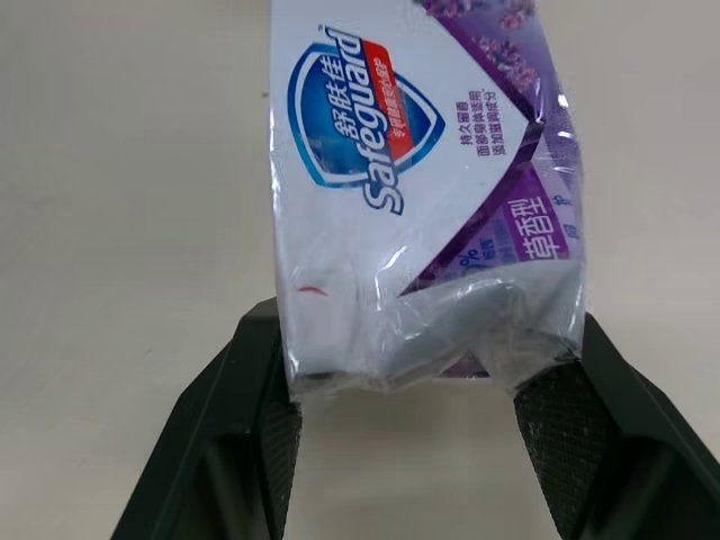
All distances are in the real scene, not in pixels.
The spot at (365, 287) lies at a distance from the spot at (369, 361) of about 0.01 m.
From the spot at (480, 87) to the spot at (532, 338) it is 0.05 m.
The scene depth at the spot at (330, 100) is 0.08 m.
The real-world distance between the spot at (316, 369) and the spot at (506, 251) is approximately 0.03 m.
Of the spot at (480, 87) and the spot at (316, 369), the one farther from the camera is the spot at (480, 87).
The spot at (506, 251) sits 0.07 m from the camera.
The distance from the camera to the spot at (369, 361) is 0.06 m.
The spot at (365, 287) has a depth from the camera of 0.07 m.
